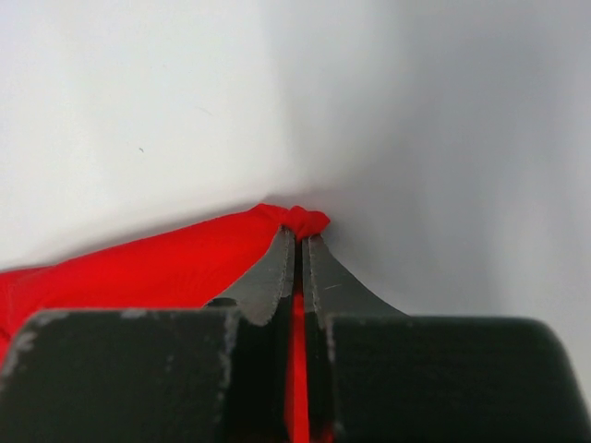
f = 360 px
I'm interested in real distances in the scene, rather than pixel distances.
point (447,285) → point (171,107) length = 0.180 metres.
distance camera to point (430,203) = 0.147 metres.
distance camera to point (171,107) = 0.212 metres.
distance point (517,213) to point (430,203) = 0.033 metres.
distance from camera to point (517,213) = 0.131 metres.
